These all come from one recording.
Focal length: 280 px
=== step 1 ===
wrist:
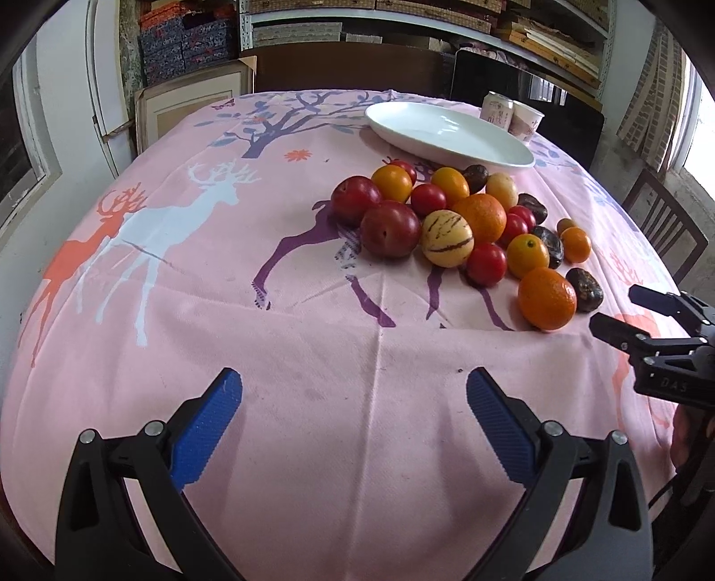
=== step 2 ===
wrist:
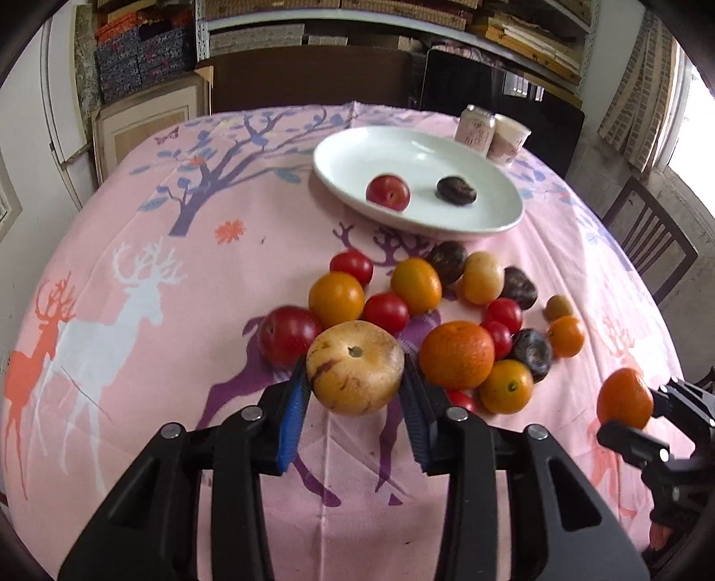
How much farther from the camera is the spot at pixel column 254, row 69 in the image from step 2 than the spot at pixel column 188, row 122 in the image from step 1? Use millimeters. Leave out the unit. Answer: 359
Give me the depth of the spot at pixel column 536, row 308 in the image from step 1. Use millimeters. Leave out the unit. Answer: 146
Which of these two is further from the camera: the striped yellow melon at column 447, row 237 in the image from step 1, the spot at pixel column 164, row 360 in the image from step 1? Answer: striped yellow melon at column 447, row 237 in the image from step 1
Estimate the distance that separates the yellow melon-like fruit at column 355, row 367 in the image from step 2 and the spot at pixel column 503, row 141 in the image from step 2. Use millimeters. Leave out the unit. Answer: 480
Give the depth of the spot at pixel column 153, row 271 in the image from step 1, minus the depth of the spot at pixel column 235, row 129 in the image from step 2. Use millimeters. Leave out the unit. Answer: -228
